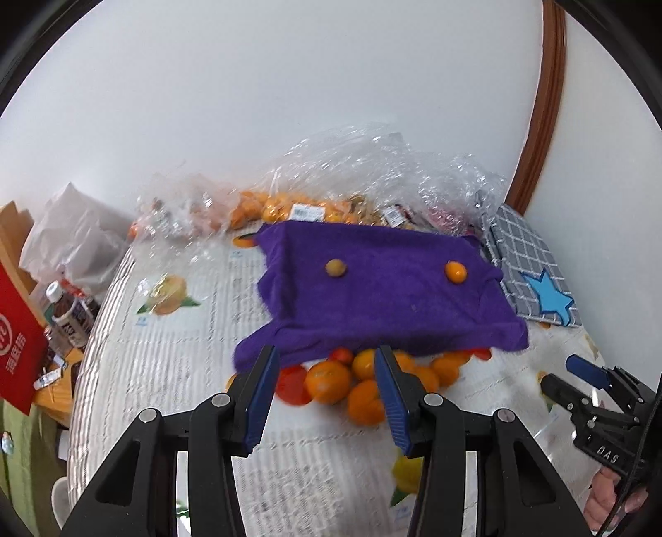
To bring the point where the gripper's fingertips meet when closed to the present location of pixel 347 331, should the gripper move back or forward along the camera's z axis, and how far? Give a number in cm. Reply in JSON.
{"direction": "forward", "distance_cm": 11.2}

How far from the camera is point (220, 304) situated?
0.943 feet

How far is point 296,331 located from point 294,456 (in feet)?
0.379

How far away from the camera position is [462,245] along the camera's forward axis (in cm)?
40.8

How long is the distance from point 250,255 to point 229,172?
0.210 m

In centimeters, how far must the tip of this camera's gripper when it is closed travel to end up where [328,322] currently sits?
15.5

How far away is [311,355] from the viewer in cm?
24.9

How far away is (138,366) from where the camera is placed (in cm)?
20.8

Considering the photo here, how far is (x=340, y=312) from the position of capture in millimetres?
300

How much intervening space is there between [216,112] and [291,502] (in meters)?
0.558

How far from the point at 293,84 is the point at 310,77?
33 mm

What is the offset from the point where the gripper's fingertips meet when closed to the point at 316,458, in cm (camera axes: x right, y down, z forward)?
(-0.8, 11.3, 5.0)

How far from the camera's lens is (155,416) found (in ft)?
0.199

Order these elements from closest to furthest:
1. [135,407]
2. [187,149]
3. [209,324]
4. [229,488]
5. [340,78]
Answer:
[229,488]
[135,407]
[209,324]
[340,78]
[187,149]

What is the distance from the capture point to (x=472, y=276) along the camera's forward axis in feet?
1.236

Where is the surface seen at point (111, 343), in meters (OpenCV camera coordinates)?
(-0.256, 0.069, 0.216)

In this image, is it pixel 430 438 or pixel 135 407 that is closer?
pixel 430 438

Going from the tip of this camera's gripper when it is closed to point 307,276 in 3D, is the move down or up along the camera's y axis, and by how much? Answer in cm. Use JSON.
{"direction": "up", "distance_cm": 4.8}

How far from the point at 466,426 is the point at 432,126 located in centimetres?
58.4

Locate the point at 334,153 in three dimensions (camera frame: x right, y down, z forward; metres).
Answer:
(0.015, -0.244, 0.421)

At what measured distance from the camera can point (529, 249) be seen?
432mm

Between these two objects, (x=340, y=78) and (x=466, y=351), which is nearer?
(x=466, y=351)

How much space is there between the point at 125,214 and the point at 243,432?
1.960 ft

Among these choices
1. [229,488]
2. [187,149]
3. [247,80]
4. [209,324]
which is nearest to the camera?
[229,488]

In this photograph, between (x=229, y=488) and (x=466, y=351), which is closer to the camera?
(x=229, y=488)

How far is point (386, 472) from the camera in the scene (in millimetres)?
175

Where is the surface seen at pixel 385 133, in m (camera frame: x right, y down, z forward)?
(0.121, -0.316, 0.447)
